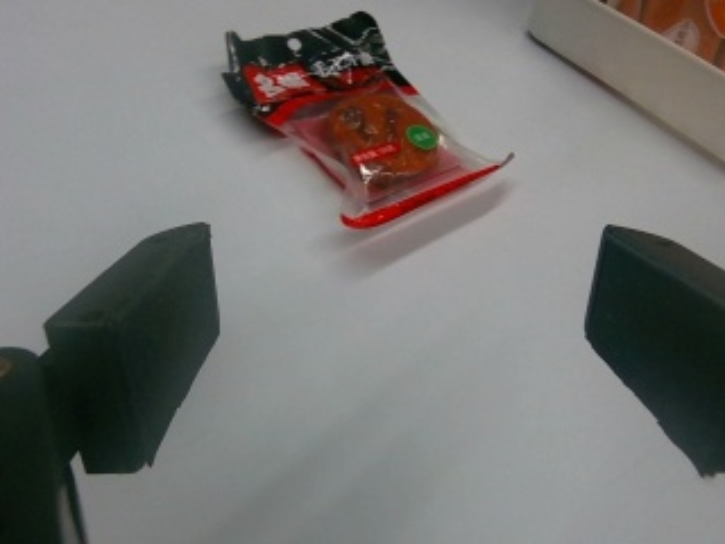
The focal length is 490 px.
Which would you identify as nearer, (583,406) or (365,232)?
(583,406)

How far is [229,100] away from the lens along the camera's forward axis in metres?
0.279

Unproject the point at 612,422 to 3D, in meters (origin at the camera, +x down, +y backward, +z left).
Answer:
(0.063, -0.202, -0.105)

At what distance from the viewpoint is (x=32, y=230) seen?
0.667 feet

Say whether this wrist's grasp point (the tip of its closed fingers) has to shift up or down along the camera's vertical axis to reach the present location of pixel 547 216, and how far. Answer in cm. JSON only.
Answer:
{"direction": "up", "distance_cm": 2.7}

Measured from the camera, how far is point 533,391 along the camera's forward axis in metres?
0.204

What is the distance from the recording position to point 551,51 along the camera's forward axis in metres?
0.396

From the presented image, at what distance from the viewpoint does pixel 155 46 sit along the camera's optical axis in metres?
0.295

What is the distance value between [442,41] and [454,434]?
30.0 centimetres

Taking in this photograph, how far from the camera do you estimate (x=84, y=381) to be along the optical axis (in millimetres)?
68

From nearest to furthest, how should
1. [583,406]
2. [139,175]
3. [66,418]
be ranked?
1. [66,418]
2. [583,406]
3. [139,175]

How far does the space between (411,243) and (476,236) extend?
37mm

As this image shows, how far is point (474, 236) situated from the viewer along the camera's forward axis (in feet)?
0.826

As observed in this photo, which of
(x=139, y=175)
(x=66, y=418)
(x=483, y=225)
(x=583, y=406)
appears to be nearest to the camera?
(x=66, y=418)

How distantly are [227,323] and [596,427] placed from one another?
0.512 ft

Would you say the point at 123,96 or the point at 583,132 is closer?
the point at 123,96

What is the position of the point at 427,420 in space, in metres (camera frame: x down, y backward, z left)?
(0.057, -0.187, -0.025)

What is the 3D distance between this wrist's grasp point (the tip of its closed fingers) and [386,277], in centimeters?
11.7

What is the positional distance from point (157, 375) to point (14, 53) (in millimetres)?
280

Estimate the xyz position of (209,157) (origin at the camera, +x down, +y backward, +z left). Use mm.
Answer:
(-57, -248, 77)

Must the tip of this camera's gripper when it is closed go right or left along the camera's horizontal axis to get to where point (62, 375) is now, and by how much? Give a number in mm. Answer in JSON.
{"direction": "left", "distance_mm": 49}

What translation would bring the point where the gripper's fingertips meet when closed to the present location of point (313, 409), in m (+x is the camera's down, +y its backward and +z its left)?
(0.055, -0.073, 0.025)

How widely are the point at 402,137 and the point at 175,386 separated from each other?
19.9cm

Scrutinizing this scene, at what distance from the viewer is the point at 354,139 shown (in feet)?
0.806

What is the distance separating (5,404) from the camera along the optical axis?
0.059m

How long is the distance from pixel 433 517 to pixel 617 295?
0.366 ft
